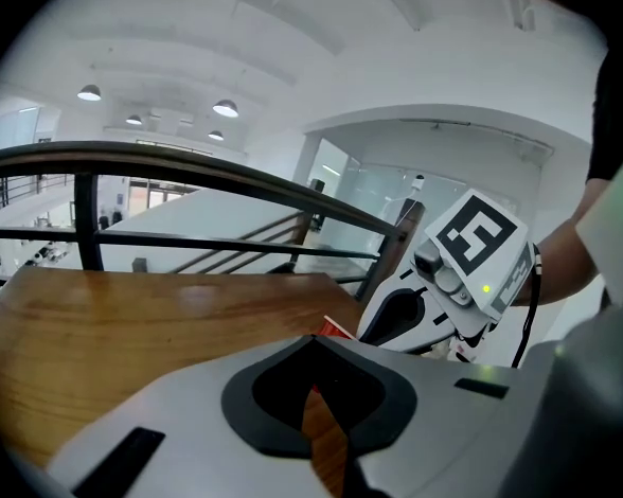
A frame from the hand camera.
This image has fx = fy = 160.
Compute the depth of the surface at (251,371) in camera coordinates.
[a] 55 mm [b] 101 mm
[a]
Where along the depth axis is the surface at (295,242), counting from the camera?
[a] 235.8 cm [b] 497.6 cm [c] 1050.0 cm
[a]
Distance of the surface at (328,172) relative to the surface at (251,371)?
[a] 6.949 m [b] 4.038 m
[b]
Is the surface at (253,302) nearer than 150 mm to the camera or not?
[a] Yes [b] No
[b]
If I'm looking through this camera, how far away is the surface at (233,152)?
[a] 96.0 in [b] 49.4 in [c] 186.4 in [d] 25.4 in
[c]
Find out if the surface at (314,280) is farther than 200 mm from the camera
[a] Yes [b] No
[a]
